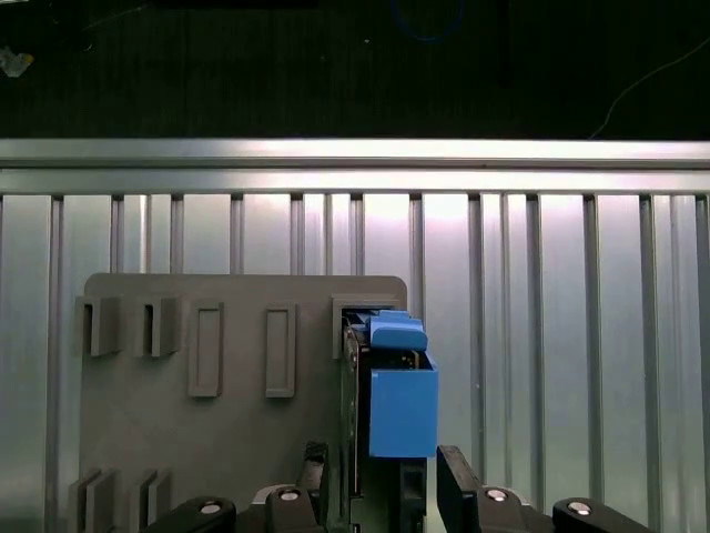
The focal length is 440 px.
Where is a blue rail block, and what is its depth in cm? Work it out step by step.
Position in the image: (393, 330)
Edge pixels: (369, 328), (423, 331)
Apparent size = sqrt((423 - 369)**2 + (331 - 328)**2) = 54 px
Physical size ~ 1.6 cm
Distance = focal length * physical size / apparent size = 440 * 1.6 / 54 = 13.0 cm
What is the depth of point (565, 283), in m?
0.296
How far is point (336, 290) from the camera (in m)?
0.282
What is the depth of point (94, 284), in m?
0.279
